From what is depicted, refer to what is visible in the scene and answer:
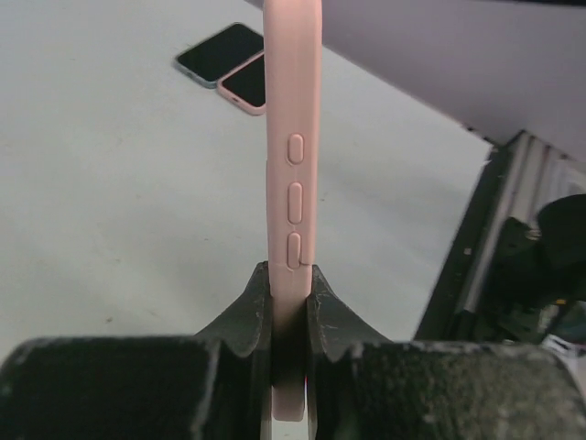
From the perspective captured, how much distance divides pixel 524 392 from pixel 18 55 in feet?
1.988

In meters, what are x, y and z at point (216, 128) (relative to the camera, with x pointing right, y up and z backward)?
(-0.102, 0.121, -0.458)

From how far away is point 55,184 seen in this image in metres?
0.373

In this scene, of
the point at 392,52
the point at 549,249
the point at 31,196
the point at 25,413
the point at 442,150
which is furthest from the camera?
the point at 392,52

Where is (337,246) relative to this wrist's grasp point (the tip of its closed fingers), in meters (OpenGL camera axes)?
(0.049, -0.009, -0.257)

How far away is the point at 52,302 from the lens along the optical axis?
0.315 meters

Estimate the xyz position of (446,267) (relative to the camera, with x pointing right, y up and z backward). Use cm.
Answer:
(17.8, -5.3, -42.3)

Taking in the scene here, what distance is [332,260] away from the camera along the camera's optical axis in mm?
396

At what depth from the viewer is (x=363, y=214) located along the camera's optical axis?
437 millimetres

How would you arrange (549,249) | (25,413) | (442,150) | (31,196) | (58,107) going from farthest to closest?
1. (442,150)
2. (58,107)
3. (31,196)
4. (549,249)
5. (25,413)

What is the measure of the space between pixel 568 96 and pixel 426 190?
0.283 meters

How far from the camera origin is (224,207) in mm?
402

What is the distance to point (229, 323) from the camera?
8.8cm

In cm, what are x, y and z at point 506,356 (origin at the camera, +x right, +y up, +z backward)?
(1.9, -1.2, -3.3)

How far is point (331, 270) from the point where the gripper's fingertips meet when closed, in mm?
246

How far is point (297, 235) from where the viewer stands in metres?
0.097

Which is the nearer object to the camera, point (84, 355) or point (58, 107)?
point (84, 355)

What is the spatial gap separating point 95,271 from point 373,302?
0.912 feet

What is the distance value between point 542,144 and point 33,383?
71.2 centimetres

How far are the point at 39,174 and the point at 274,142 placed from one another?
1.288 feet

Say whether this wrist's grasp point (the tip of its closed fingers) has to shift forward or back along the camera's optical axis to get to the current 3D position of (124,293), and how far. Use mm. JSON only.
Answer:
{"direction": "forward", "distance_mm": 182}

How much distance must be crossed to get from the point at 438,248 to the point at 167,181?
0.330 meters

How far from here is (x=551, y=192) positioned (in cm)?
52.2

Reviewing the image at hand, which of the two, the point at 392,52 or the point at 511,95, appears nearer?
the point at 511,95

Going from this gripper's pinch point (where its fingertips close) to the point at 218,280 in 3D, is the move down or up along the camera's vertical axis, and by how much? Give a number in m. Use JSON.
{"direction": "down", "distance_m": 0.040}

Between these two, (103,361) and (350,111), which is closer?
(103,361)

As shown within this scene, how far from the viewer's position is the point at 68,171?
38.4cm
